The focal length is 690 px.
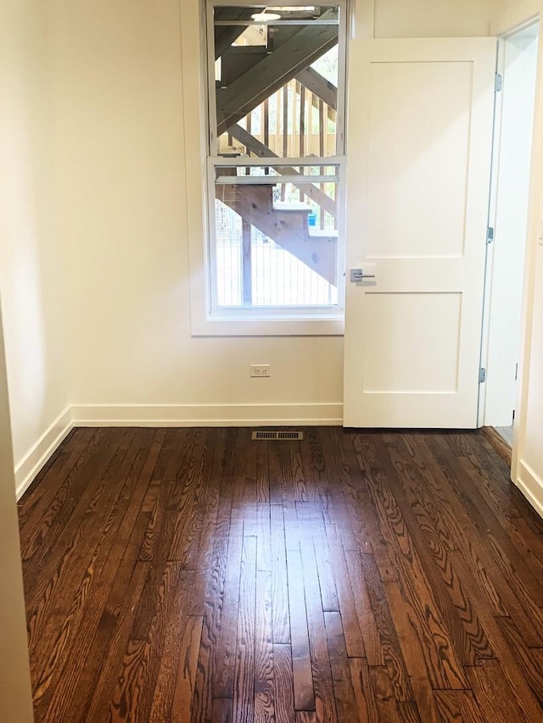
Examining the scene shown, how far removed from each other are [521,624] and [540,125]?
6.71 ft

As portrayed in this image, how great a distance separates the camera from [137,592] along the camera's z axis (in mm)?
2469

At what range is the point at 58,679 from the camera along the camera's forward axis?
204 centimetres

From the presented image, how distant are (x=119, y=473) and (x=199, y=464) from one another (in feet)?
1.35

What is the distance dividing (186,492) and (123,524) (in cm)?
39

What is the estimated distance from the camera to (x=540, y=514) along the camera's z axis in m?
3.00

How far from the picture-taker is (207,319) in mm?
4035

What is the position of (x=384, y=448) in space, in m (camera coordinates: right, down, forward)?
(0.61, 0.47, 3.77)

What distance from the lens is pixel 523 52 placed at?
3.59 m

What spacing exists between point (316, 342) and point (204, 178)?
1133mm

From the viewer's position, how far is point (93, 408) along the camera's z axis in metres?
4.13

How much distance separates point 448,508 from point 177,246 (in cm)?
204

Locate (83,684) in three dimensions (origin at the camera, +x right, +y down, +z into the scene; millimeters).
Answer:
(-546, 939, 2018)

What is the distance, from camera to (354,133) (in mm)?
3656

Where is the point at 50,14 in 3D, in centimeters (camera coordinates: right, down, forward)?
(-116, -183, 366)

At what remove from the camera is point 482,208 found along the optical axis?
3725 millimetres

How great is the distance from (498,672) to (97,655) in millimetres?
1209

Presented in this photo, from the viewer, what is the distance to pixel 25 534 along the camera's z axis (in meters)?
2.88
